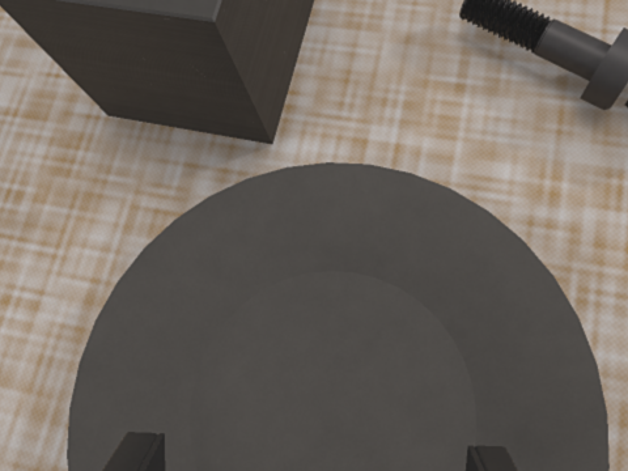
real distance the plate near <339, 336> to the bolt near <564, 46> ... 14.6 cm
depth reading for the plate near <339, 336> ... 22.6 cm
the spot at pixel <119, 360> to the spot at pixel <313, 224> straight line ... 9.1 cm
